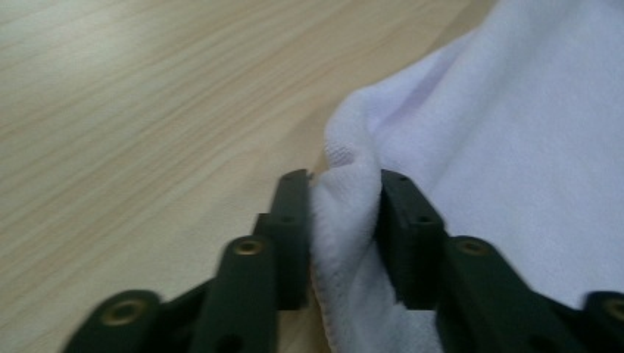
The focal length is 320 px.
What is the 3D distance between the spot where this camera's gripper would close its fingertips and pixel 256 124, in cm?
4.8

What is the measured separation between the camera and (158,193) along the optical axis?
0.11 meters

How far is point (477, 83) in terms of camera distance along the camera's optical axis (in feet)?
0.52

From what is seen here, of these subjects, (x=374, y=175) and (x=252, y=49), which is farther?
(x=252, y=49)

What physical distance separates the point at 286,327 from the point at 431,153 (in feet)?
0.27

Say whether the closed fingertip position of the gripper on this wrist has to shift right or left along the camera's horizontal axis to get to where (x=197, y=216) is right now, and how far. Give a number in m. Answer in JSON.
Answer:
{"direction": "left", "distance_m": 0.049}

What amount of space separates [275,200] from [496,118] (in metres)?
0.13

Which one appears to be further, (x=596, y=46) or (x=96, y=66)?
(x=596, y=46)

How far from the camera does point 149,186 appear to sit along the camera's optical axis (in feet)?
0.36

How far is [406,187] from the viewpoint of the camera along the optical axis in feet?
0.29

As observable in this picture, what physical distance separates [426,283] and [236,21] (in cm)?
14.8

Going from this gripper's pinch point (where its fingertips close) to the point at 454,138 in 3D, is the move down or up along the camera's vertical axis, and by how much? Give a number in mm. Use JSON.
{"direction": "up", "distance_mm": 23}

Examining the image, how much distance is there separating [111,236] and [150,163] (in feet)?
0.09

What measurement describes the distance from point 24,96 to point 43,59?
1.9 cm

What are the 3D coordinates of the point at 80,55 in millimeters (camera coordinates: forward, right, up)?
(131, -96, 50)

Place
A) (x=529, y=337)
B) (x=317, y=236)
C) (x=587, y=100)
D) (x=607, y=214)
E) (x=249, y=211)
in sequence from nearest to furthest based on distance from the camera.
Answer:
(x=529, y=337), (x=317, y=236), (x=249, y=211), (x=607, y=214), (x=587, y=100)

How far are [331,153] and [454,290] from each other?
0.06 metres

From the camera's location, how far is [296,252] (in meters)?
0.07

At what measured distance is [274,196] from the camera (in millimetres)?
87

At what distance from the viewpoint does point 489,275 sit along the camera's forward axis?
2.41 inches

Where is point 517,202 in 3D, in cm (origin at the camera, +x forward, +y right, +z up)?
(12.9, 8.3, -1.0)

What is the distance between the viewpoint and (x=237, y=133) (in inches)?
5.09

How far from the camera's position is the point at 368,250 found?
0.304 feet

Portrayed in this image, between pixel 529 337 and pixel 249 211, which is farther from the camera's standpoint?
pixel 249 211

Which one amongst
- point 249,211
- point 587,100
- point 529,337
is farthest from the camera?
point 587,100

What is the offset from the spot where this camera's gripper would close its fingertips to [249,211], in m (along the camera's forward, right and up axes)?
(0.001, -0.032, -0.005)

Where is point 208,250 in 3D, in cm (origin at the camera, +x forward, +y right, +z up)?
(10.5, -3.4, -2.4)
